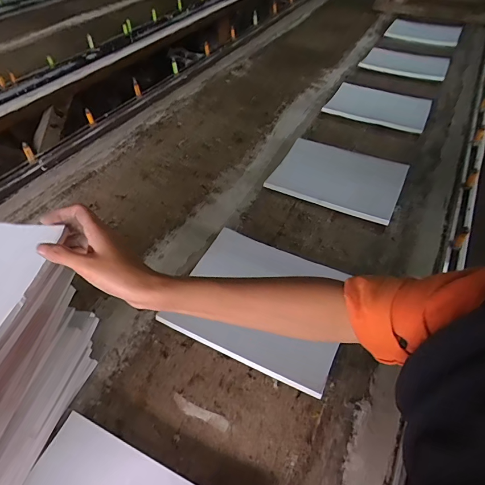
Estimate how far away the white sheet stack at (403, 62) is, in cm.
137.8
